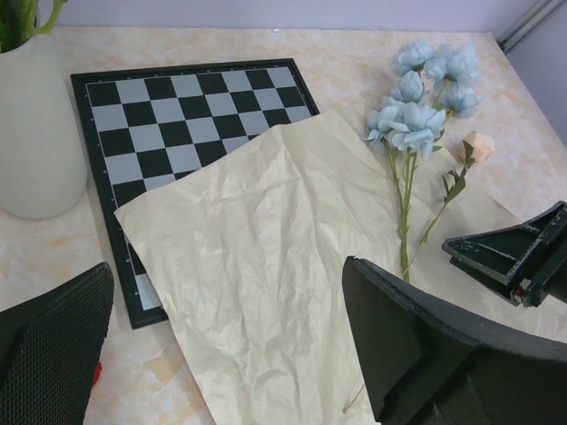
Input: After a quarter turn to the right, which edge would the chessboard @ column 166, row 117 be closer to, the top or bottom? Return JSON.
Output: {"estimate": "top"}
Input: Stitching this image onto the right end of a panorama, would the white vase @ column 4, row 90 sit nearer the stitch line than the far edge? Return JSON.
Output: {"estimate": "yes"}
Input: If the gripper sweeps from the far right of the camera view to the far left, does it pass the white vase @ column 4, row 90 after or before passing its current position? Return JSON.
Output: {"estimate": "after"}
